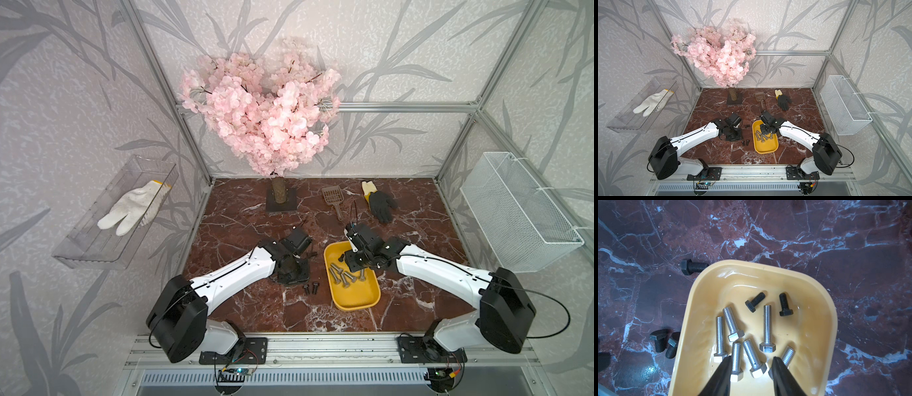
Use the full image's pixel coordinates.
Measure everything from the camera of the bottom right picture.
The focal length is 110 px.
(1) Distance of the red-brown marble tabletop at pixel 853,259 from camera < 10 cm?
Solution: no
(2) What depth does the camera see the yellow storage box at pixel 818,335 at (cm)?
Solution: Estimated at 12.7 cm.
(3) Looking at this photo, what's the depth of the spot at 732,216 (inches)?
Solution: About 7.7 in from the camera.
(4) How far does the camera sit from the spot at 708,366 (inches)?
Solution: Roughly 7.4 in from the viewpoint.
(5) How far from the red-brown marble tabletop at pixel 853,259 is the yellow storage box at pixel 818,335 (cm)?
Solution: I get 13.4 cm.
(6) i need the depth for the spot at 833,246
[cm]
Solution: Somewhere near 17.5 cm.
